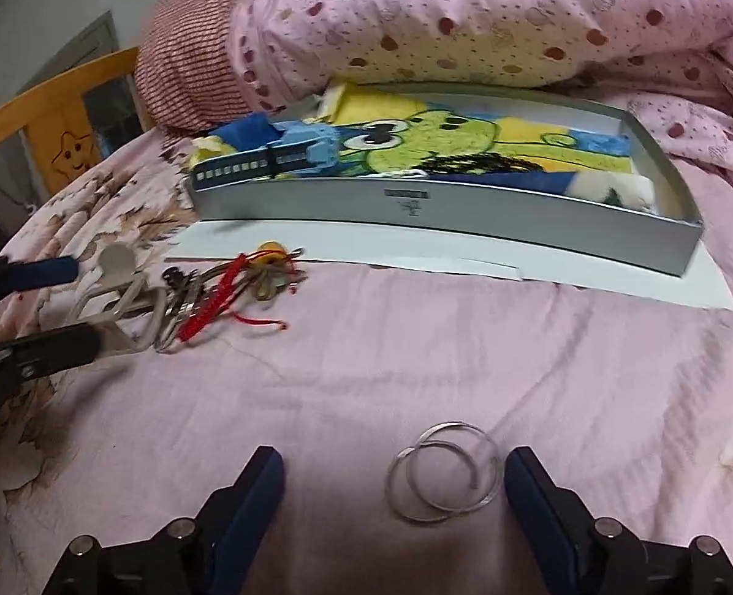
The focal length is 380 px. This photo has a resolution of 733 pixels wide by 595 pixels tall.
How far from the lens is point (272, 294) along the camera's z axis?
0.616ft

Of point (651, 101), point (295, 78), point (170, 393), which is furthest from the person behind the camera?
point (295, 78)

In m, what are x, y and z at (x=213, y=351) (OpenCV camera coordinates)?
(-0.071, 0.023, 0.164)

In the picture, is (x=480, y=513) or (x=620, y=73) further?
(x=620, y=73)

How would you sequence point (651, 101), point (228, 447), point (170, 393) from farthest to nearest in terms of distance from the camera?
point (651, 101), point (170, 393), point (228, 447)

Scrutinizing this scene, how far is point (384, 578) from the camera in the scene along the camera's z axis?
0.276ft

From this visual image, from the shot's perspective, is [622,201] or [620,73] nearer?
[622,201]

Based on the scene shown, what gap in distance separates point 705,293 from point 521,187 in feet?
0.395

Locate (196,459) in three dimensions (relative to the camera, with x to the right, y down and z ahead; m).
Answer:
(-0.066, 0.058, 0.122)

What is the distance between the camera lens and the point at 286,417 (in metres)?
0.132

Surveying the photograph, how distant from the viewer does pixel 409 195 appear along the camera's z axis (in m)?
0.200

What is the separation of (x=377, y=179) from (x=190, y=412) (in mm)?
148

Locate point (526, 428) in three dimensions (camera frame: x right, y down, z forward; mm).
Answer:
(54, 43, 113)

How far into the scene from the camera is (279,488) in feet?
0.339

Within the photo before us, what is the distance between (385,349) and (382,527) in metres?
0.071

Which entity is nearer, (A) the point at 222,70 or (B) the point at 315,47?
(B) the point at 315,47

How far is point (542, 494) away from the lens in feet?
0.250

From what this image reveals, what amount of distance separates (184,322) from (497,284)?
0.158 meters

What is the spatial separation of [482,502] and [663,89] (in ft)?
1.474

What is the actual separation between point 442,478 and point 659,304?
0.139 m

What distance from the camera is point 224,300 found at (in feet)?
0.549

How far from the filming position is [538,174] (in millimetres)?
160

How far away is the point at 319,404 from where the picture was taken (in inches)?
5.28
